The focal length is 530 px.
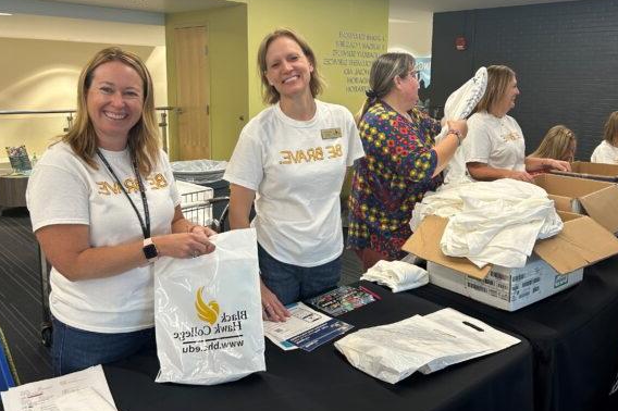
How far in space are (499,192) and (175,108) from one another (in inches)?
219

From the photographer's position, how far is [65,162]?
3.87 ft

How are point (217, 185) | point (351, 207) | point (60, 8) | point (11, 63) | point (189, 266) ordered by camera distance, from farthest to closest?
point (11, 63)
point (60, 8)
point (217, 185)
point (351, 207)
point (189, 266)

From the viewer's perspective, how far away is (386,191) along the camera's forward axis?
1.95 metres

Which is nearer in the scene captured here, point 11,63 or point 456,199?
point 456,199

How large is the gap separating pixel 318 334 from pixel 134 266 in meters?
0.49

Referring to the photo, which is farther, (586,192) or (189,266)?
(586,192)

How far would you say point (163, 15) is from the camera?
634 cm

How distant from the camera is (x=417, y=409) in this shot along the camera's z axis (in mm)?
1050

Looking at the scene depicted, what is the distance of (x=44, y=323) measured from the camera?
9.69ft

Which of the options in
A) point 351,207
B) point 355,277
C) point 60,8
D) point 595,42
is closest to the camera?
point 351,207

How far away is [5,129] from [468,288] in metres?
9.10

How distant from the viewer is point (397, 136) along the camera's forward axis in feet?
6.02

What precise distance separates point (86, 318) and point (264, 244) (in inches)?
23.9

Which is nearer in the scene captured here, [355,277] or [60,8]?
[355,277]

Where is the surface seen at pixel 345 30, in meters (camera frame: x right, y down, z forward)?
(0.43, -2.06, 6.27)

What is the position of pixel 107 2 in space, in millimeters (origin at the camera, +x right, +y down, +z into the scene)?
(-2054, -2065, 5419)

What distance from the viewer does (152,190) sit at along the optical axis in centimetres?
134

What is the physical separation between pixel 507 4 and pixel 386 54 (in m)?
6.58

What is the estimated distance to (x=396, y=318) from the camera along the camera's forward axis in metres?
1.45

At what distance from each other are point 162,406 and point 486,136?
200 cm

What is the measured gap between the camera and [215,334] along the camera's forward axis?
3.70 ft

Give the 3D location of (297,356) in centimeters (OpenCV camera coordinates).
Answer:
(-3, 36, 126)
